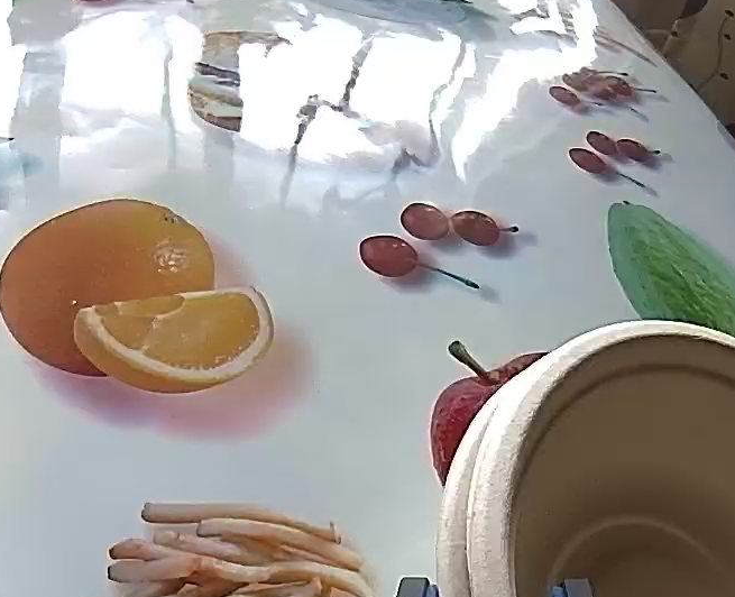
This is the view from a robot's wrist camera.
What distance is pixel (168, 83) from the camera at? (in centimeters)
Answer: 25.3 centimeters.
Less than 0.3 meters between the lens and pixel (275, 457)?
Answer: Yes.
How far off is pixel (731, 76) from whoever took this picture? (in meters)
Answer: 0.549 meters.
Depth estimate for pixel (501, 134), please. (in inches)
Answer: 11.9 inches.
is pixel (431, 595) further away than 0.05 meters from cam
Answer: Yes.
